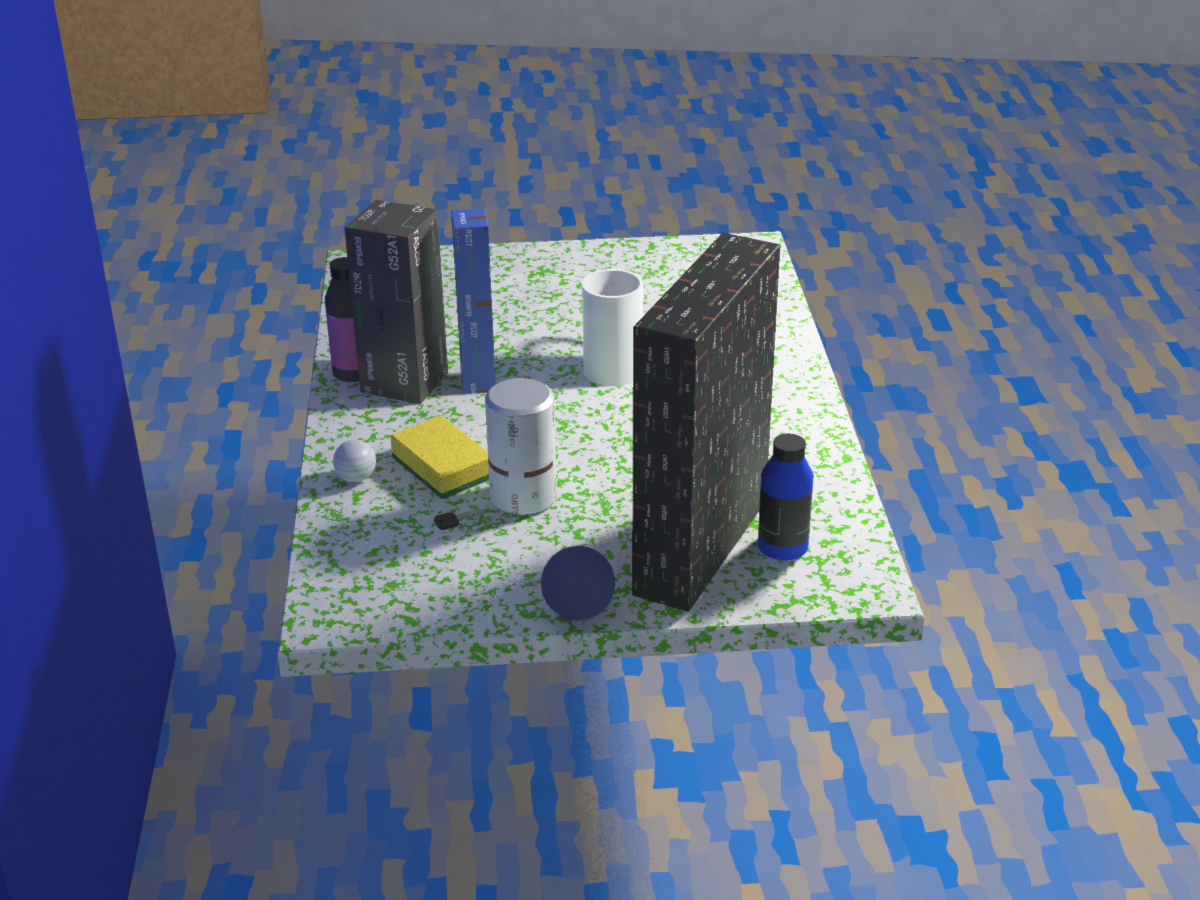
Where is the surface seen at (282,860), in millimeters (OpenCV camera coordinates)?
(-404, 522, 2174)

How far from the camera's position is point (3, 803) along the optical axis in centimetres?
162.4

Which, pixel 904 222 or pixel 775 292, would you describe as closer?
pixel 775 292

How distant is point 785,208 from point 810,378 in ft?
6.33

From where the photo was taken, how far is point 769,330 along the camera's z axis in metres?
1.57

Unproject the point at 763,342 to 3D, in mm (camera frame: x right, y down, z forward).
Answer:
(149, -98, 1559)

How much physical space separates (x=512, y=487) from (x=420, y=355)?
242mm

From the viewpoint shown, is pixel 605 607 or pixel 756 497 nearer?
pixel 605 607

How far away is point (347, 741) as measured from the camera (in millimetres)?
2355

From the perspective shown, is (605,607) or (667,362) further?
(605,607)

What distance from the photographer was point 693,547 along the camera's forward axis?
1.51 metres

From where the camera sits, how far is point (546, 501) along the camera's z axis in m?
1.68

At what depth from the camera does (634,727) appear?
2.37 meters

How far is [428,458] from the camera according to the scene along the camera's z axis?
5.611ft

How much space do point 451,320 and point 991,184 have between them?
2.17 m

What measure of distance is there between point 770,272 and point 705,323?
0.14 m

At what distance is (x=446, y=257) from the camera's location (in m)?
2.14
